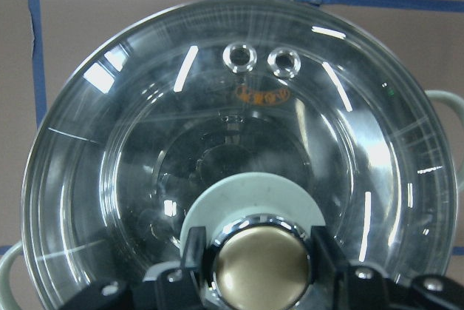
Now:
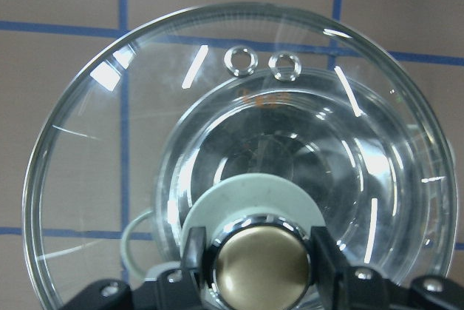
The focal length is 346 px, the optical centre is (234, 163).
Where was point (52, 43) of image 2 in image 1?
out of view
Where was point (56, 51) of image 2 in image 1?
out of view
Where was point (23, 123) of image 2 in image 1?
out of view
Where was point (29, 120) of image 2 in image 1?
out of view
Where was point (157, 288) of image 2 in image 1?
on the gripper
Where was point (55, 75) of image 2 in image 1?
out of view
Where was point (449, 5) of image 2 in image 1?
out of view
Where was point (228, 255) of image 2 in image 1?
moved
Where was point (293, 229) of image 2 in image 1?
moved
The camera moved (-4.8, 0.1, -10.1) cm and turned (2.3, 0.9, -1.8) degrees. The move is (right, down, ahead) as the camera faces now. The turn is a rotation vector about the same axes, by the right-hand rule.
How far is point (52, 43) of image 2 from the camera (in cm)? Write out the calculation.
Match in image 1: out of view, so can't triangulate
Depth ≈ 39.1 cm
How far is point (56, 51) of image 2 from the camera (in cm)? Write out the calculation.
Match in image 1: out of view, so can't triangulate
Depth ≈ 39.2 cm
